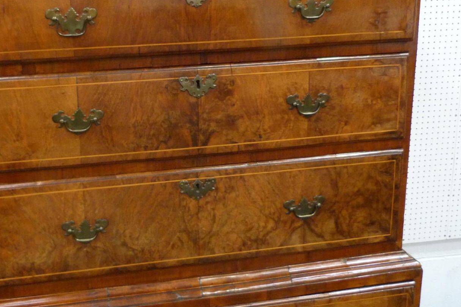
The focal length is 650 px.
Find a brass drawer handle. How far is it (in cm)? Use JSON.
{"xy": [77, 120], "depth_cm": 131.8}
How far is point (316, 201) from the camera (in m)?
1.424
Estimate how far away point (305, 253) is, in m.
1.452
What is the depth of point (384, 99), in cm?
141.3
